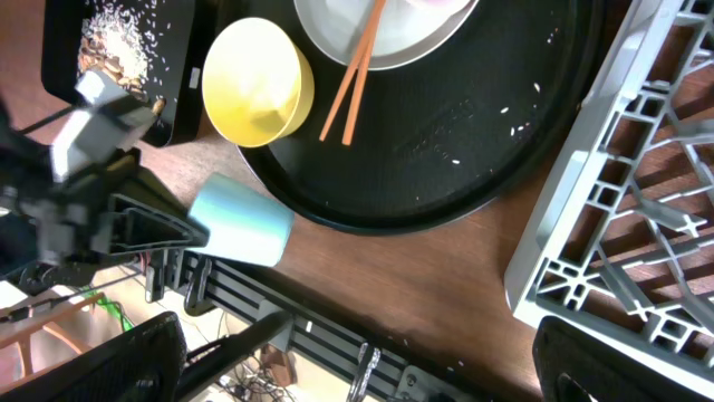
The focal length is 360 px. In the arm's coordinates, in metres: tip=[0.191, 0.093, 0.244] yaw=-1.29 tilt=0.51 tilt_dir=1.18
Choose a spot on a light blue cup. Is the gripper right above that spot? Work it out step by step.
Light blue cup: pixel (247, 221)
Where the gripper would land: (465, 213)
Gap right in the picture ≈ -0.192 m
Gap up in the picture ≈ -0.014 m
Picture right, in the arm's axes = (cos(yaw), sin(yaw)) = (cos(-1.29), sin(-1.29)) = (0.277, -0.961)
Picture up, in the arm's axes = (-sin(yaw), cos(yaw)) = (0.961, 0.277)
Move = gap right × picture right + gap up × picture up = -0.192 × (0.277, -0.961) + (-0.014) × (0.961, 0.277) = (-0.067, 0.181) m
New position = tip + move = (0.191, 0.093) + (-0.067, 0.181) = (0.124, 0.274) m
Length of the move = √((-0.067)² + 0.181²) = 0.193 m
Lined up (within 0.02 m)? 0.193 ≥ 0.02, so no
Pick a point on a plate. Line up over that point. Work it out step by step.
Plate: pixel (415, 28)
Where the gripper would land: (465, 213)
Gap right in the picture ≈ -0.051 m
Gap up in the picture ≈ 0.162 m
Picture right, in the arm's axes = (cos(yaw), sin(yaw)) = (cos(-1.29), sin(-1.29)) = (0.277, -0.961)
Picture up, in the arm's axes = (-sin(yaw), cos(yaw)) = (0.961, 0.277)
Move = gap right × picture right + gap up × picture up = -0.051 × (0.277, -0.961) + 0.162 × (0.961, 0.277) = (0.142, 0.094) m
New position = tip + move = (0.191, 0.093) + (0.142, 0.094) = (0.333, 0.187) m
Length of the move = √(0.142² + 0.094²) = 0.170 m
Lined up already (within 0.02 m)? 0.170 ≥ 0.02, so no
